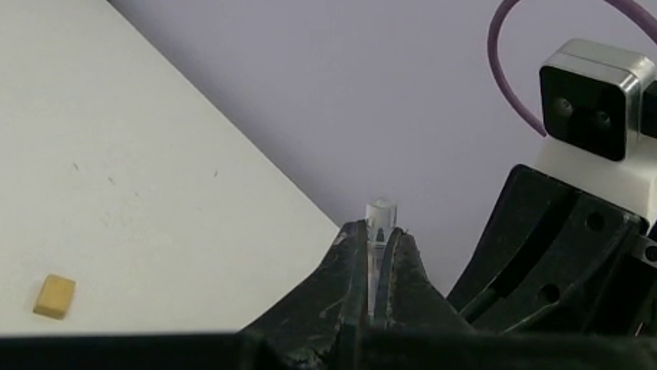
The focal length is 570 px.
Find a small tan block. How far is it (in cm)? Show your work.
Location: (55, 294)
Opposite edges: (48, 316), (61, 277)
Apparent span = sqrt((61 - 48)^2 + (316 - 277)^2) = 41 px
Physical span ≈ 3.3 cm
Depth = focal length * physical span / apparent span = 570 * 3.3 / 41 = 45.9 cm
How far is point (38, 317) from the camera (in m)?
0.441
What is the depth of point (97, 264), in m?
0.514
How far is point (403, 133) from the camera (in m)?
0.815
